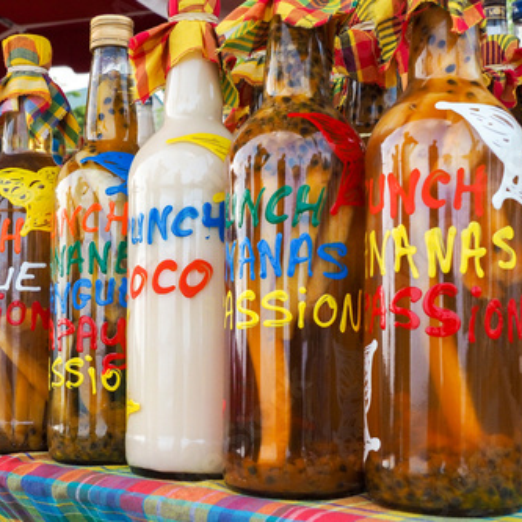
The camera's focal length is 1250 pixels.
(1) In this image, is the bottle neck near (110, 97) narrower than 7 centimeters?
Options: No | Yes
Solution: Yes
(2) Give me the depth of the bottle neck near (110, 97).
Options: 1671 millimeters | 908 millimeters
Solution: 908 millimeters
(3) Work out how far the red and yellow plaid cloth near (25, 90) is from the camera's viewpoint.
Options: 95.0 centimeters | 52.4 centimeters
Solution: 95.0 centimeters
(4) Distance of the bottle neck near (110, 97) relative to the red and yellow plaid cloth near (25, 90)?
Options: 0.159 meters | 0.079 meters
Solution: 0.079 meters
